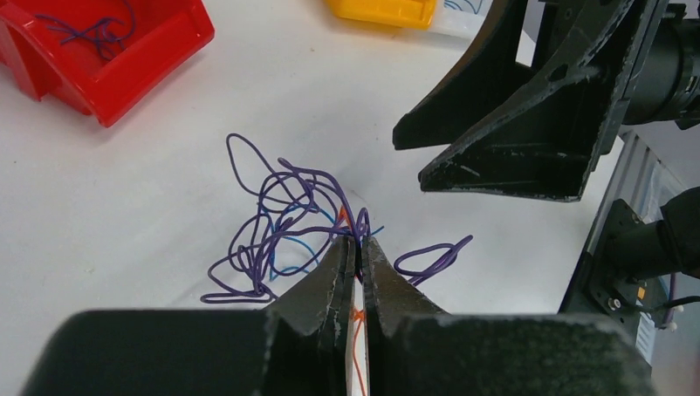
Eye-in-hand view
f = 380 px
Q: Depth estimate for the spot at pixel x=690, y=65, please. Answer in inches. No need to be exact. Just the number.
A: 7
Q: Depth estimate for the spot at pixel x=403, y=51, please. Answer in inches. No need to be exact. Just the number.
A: 18
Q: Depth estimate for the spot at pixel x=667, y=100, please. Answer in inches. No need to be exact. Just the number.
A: 8
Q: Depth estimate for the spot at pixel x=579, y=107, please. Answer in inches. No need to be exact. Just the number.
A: 7
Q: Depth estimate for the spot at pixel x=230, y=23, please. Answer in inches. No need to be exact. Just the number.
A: 14
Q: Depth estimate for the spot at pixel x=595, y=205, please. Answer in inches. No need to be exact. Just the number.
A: 20
